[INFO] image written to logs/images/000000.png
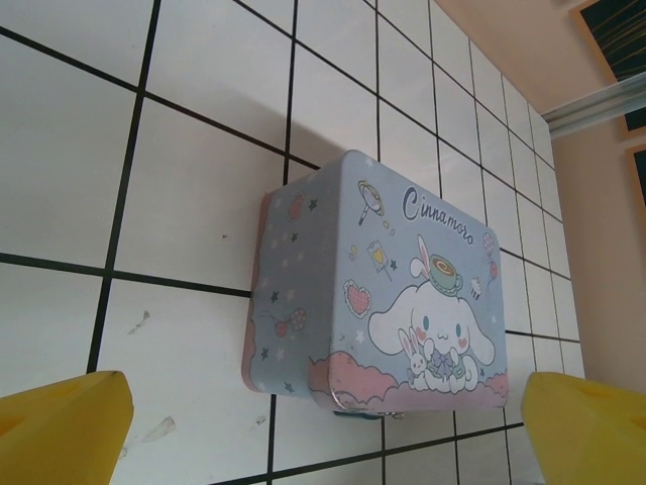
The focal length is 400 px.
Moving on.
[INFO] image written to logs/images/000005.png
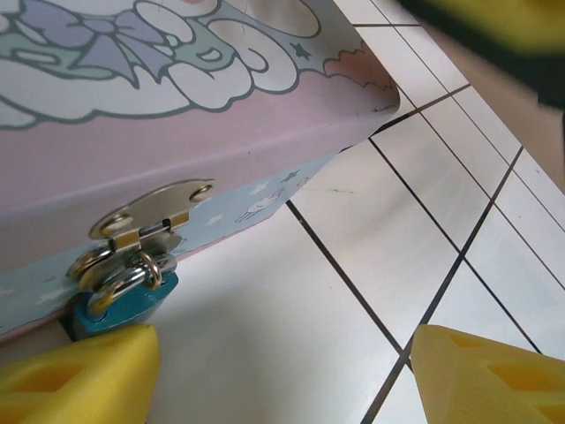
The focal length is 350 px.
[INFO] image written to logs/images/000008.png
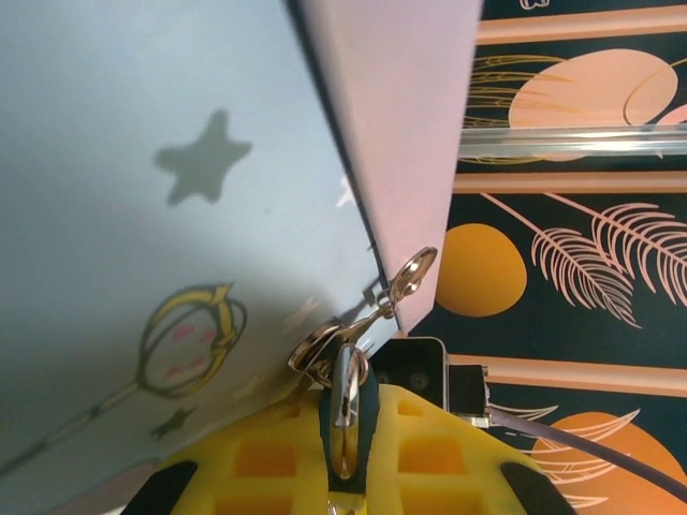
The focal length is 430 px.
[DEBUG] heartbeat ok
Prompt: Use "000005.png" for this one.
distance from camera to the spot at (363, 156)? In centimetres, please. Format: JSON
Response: {"estimate_cm": 22.1}

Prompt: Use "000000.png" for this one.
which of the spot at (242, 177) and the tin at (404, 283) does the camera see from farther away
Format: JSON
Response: {"estimate": "spot at (242, 177)"}

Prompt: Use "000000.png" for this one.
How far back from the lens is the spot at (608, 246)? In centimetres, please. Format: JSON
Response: {"estimate_cm": 67.3}

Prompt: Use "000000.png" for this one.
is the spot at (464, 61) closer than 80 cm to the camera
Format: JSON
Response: {"estimate": true}

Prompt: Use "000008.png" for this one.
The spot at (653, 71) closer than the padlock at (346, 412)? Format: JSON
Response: {"estimate": false}

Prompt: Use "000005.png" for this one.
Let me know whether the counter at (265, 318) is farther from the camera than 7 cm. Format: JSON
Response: {"estimate": true}

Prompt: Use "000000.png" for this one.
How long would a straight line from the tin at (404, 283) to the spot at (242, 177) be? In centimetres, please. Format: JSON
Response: {"estimate_cm": 11.7}

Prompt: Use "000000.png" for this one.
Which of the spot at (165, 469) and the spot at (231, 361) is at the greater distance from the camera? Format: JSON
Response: {"estimate": "spot at (231, 361)"}

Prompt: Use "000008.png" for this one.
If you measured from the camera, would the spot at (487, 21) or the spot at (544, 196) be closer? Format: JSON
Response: {"estimate": "spot at (487, 21)"}

